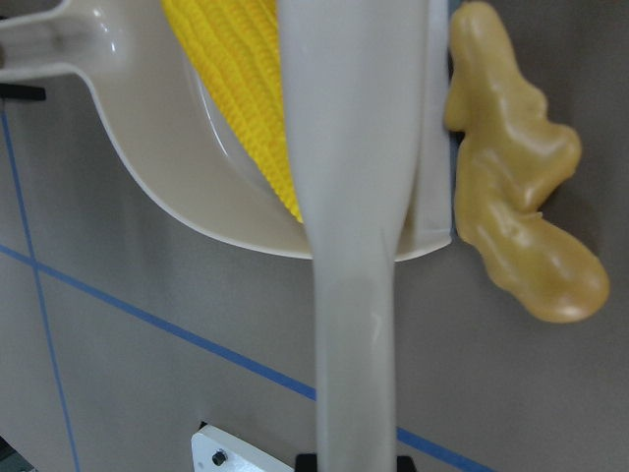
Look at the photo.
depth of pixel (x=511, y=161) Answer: 0.168 m.
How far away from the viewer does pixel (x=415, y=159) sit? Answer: 0.145 m.
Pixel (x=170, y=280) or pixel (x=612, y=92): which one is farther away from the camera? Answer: Pixel (x=170, y=280).
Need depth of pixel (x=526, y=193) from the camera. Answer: 0.168 m.
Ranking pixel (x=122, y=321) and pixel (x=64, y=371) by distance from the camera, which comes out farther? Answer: Pixel (x=64, y=371).
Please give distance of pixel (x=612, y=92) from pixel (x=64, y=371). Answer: 0.603 m.
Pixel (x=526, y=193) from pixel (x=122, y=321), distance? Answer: 0.389 m.
